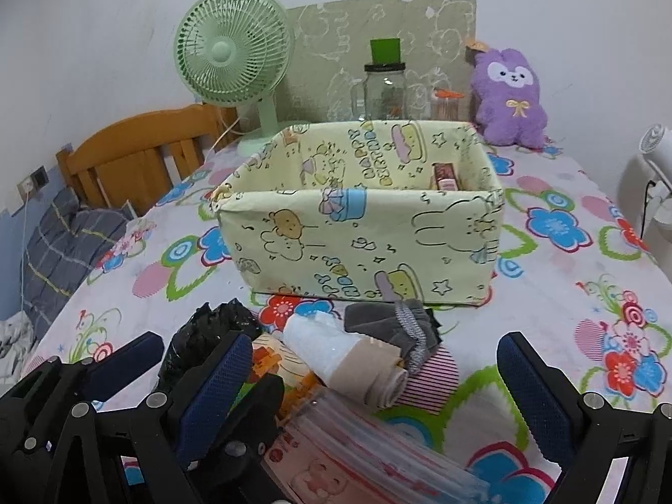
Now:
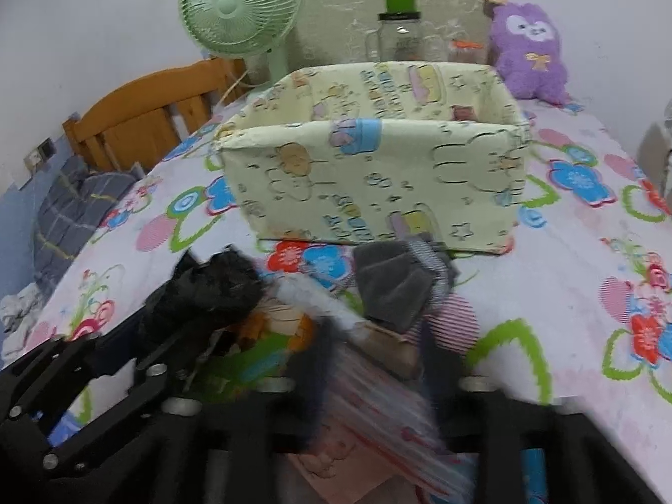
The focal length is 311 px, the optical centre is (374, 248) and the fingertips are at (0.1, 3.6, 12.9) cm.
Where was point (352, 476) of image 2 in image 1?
out of view
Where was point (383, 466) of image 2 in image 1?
[372, 499]
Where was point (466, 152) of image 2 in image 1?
[444, 218]
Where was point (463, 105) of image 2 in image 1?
[443, 162]
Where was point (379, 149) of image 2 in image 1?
[365, 216]
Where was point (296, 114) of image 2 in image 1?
[286, 172]
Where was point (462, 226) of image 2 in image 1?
[442, 282]
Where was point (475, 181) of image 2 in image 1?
[453, 242]
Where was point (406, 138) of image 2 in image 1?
[389, 207]
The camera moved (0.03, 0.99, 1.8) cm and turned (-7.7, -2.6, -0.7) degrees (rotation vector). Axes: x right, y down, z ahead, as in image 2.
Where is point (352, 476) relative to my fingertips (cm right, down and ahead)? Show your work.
In image 1: out of view, so can't triangulate
Depth by eye ≈ 11.3 cm
Right of the camera ≈ -1.0 cm
Down from the camera ≈ 10.4 cm
Offset = (right, down, depth) - fingertips = (-1.0, 10.4, 11.3) - (0.1, 3.6, 12.9) = (-1.1, 6.8, -1.6) cm
Would closing now pinch that exact spot? no
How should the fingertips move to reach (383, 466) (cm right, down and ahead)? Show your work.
In image 1: (372, 499)
Lens distortion: too large to triangulate
Depth by eye ≈ 11.5 cm
Right of the camera ≈ 0.4 cm
Down from the camera ≈ 9.9 cm
Offset = (right, down, depth) - fingertips = (0.4, 9.9, 11.5) - (0.1, 3.6, 12.9) = (0.3, 6.3, -1.4) cm
Would closing now pinch that exact spot? no
